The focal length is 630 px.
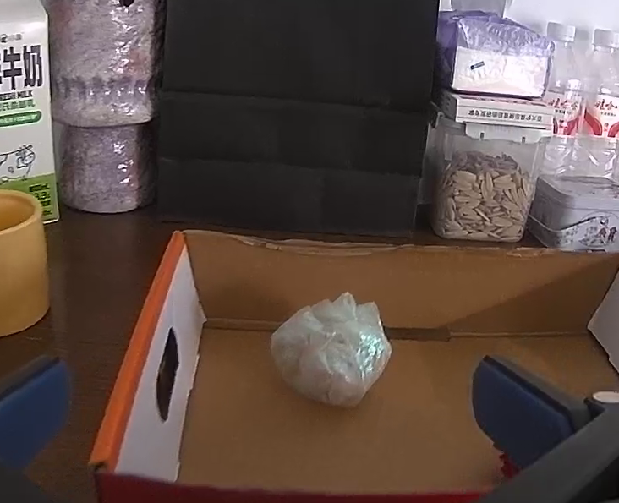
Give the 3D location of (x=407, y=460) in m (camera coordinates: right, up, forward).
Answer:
(0.053, -0.113, 0.326)

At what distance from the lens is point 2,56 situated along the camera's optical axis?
0.49 metres

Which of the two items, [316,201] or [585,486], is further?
[316,201]

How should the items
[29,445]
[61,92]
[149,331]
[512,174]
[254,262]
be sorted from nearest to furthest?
[29,445], [149,331], [254,262], [61,92], [512,174]

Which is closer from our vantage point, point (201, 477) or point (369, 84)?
point (201, 477)

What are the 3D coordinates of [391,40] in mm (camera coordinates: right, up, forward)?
(76, 192, 551)

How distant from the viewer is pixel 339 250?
0.41 metres

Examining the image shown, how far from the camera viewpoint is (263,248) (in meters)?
0.41

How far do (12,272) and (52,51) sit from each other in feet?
0.87

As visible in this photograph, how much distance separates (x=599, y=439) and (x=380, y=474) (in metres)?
0.25

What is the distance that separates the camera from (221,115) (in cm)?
58.1

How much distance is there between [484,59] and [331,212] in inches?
8.14

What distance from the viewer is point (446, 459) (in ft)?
1.07

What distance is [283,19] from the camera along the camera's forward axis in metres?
0.55

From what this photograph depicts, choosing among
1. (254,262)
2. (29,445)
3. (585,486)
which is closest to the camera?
(585,486)

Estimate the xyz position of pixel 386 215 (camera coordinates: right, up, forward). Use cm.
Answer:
(7.5, 3.5, 61.4)

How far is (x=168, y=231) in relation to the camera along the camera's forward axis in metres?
0.59

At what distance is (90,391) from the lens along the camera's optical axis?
13.89 inches

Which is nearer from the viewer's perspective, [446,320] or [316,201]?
[446,320]

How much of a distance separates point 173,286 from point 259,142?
26.7cm

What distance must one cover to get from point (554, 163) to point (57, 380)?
2.101 ft

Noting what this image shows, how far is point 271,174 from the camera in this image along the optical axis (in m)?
0.60

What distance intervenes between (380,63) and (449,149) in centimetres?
10.7
